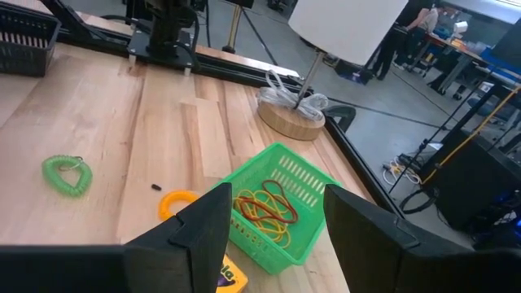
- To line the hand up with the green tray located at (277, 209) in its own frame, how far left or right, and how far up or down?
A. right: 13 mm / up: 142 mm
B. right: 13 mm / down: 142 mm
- B.
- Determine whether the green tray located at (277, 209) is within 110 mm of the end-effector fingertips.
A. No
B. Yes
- A.
